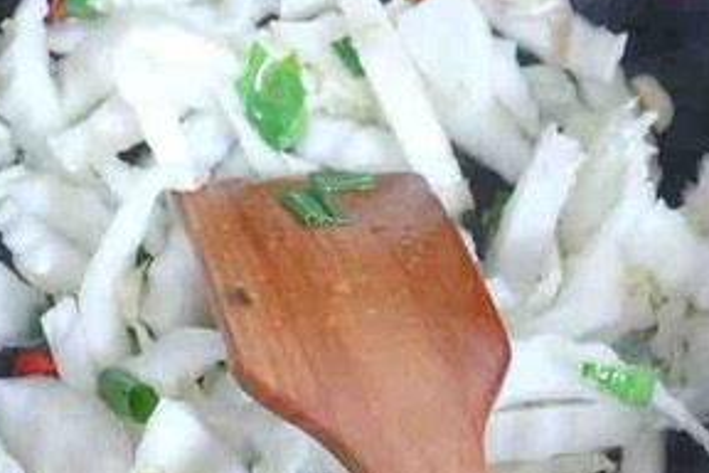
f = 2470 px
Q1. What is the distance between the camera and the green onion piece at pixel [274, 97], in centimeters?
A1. about 56.5 cm

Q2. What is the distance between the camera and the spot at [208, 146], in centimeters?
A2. about 56.9 cm

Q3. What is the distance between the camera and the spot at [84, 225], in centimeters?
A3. about 55.7 cm

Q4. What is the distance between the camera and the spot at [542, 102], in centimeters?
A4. about 58.6 cm

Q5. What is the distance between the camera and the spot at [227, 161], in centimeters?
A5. about 57.3 cm

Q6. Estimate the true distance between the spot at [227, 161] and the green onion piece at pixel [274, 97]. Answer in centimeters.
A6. about 1.9 cm

